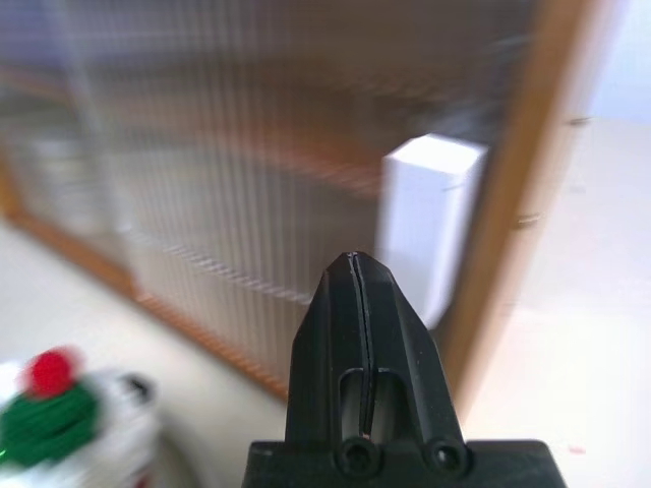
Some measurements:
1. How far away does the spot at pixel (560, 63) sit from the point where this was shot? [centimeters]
8.8
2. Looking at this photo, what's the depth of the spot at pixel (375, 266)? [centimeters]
9.2
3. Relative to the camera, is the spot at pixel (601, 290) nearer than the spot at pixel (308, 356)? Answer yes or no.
no
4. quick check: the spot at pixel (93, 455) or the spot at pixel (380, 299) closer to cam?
spot at pixel (380, 299)
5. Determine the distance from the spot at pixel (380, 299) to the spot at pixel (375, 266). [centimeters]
1.4
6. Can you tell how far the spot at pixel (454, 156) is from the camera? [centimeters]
9.6
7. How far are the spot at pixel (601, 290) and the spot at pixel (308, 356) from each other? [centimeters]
30.4
